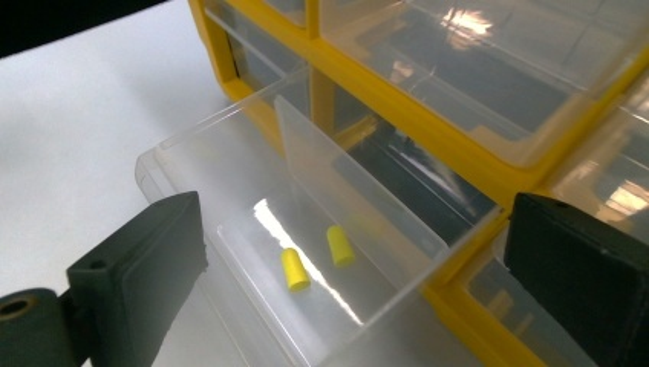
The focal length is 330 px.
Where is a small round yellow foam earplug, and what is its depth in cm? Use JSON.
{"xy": [299, 280], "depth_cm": 18.0}
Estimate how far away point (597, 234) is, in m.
0.067
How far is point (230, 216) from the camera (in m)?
0.246
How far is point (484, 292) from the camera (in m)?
0.173
